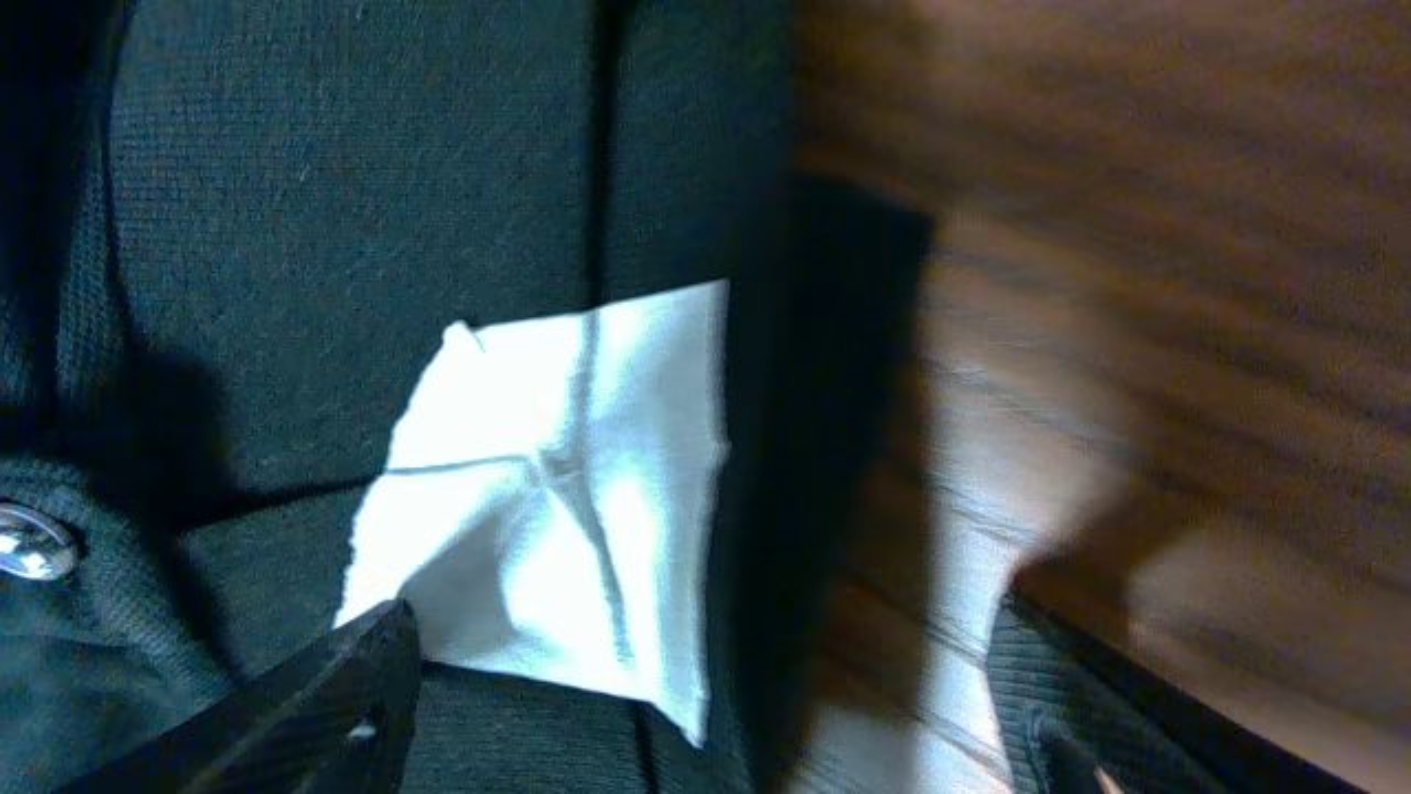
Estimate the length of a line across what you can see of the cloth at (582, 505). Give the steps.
True span ≈ 4.5 cm
Edges: (368, 492), (711, 514)
Span in pixels = √((711 − 368)² + (514 − 492)²) = 344 px
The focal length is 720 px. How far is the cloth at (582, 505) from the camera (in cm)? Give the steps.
Distance = focal length × true span / span in pixels = 720 × 4.5 / 344 = 9.4 cm
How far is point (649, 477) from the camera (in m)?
0.085
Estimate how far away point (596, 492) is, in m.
0.086
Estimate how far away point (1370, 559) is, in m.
0.075
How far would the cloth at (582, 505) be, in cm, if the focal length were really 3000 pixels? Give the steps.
Distance = focal length × true span / span in pixels = 3000 × 4.5 / 344 = 39.2 cm
